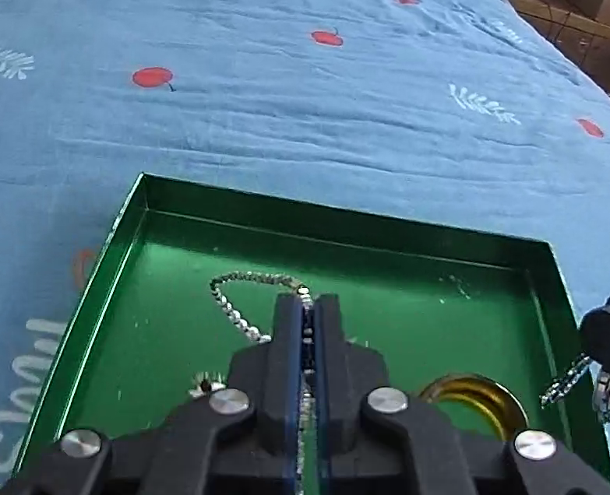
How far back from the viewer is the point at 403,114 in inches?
18.99

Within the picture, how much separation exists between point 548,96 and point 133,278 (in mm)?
606

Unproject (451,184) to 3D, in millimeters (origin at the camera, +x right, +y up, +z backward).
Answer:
(133, 55, -417)

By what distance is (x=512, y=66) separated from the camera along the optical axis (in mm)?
662

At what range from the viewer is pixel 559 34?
1.309 meters

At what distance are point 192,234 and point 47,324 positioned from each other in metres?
0.115

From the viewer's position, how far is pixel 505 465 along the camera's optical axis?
2.76 inches

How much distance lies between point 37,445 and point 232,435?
0.543ft

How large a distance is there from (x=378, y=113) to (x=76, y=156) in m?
0.297

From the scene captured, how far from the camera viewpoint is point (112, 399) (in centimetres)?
23.3

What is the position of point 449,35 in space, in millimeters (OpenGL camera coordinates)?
(234, 336, -690)

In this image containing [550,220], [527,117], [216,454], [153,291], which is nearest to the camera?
[216,454]

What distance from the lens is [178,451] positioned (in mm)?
70

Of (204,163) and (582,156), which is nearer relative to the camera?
(204,163)

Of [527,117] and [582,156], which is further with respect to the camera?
[527,117]

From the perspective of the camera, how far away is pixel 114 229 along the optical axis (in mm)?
270

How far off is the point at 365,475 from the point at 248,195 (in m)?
0.257

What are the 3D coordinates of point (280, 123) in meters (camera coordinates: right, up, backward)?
(-0.023, 0.115, -0.434)

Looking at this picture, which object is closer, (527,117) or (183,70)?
(183,70)

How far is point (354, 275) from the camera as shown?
32.0 centimetres

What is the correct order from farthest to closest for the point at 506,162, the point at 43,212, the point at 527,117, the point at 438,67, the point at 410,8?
the point at 410,8, the point at 438,67, the point at 527,117, the point at 506,162, the point at 43,212

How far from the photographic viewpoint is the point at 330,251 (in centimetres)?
33.1

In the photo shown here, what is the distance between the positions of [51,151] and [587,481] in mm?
403
